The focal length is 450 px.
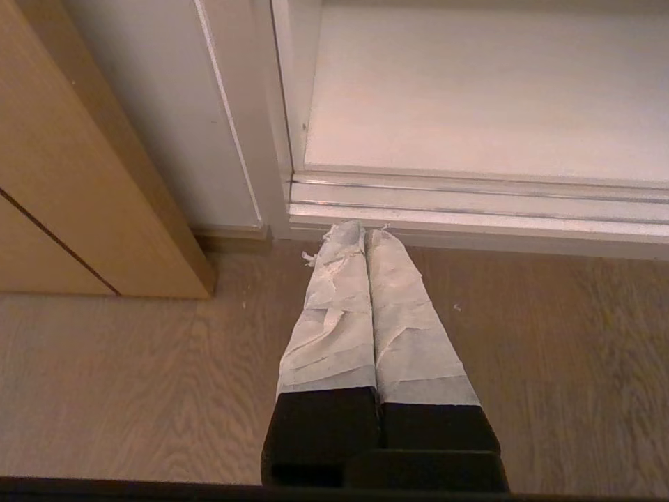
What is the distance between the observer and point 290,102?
0.67 m

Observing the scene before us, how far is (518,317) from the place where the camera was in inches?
29.65

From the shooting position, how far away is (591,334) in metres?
0.74

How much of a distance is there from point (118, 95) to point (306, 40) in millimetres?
366

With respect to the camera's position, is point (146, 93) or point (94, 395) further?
point (94, 395)

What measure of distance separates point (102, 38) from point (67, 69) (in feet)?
0.41

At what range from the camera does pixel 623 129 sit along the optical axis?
837 millimetres

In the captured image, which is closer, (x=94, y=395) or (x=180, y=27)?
(x=180, y=27)

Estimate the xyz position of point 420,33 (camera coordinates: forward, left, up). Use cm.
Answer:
(95.6, -18.2, 46.0)

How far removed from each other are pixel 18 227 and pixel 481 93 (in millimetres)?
802

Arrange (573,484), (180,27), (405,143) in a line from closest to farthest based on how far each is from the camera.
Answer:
(180,27)
(573,484)
(405,143)

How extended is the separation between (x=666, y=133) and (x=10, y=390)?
1.21 metres

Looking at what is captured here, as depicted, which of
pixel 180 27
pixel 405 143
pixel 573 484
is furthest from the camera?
pixel 405 143

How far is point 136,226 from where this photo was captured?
51.9cm

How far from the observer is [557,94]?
87.6 cm

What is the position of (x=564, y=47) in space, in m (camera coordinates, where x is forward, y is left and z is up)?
(0.938, -0.473, 0.420)

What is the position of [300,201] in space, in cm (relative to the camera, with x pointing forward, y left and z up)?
(77.1, 5.8, 8.5)

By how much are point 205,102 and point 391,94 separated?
46.8 centimetres

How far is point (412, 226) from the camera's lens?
76.6 cm

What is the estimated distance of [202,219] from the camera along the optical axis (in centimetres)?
72.7

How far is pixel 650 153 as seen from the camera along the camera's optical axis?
0.81 meters

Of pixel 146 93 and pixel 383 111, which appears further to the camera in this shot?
pixel 383 111

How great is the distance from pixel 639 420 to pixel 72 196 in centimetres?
83.0
